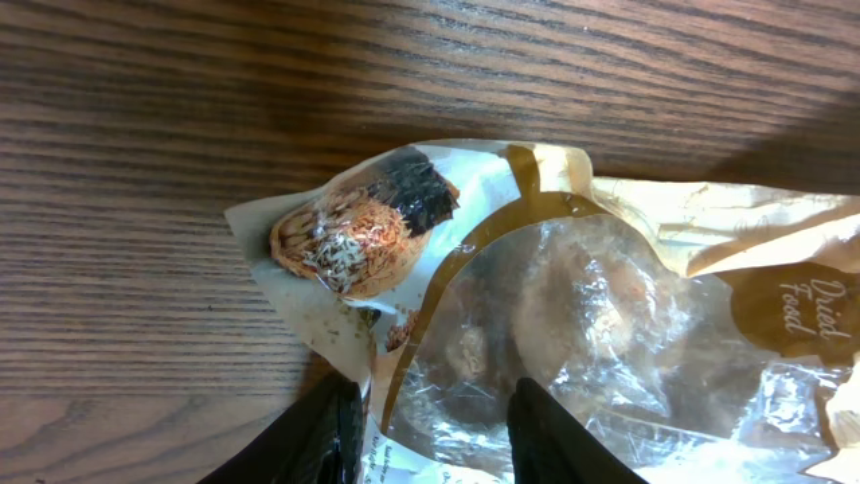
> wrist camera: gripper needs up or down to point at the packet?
up
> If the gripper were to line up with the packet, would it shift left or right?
right
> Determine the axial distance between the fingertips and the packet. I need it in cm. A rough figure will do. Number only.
2
